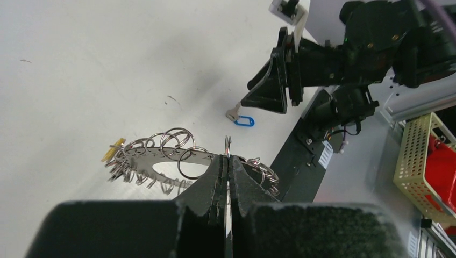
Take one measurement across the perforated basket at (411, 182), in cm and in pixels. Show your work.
Real size: about 30.5 cm
Edge pixels: (424, 115), (424, 215)
Size in pixels = 215 - 115 = 100 px
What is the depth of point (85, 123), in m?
0.347
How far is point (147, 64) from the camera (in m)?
0.422
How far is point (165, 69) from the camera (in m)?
0.437
